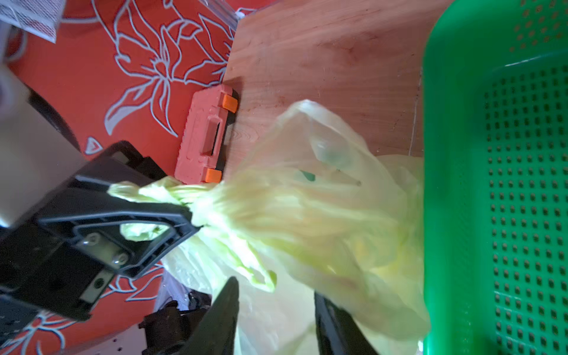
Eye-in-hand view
To center the green perforated basket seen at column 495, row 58 on the gripper's axis, what sideways and vertical motion is required? (in cm) No need to be exact. Approximately 23 centimeters to the right and 10 centimeters up.
If we only count the gripper's forward direction, how far is the green perforated basket from the fingertips? (in cm) No need to be exact. Still 18 centimeters.
